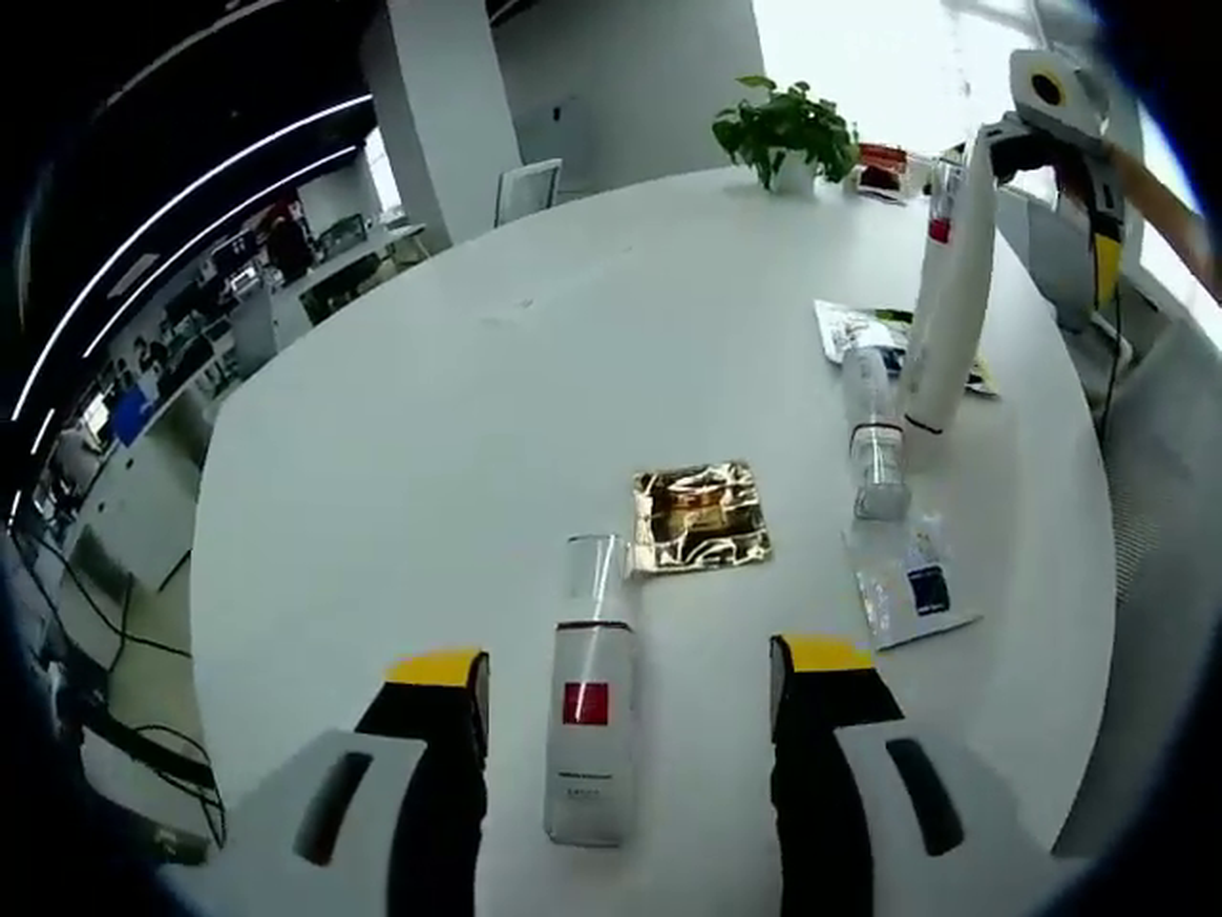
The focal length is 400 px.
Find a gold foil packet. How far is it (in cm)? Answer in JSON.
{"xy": [697, 514], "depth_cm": 19.3}
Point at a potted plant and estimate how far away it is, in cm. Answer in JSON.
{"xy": [791, 138], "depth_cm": 63.4}
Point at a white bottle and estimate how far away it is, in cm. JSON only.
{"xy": [940, 362], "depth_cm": 13.8}
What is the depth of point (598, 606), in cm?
14.2
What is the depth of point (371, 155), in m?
3.171
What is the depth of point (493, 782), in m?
0.115
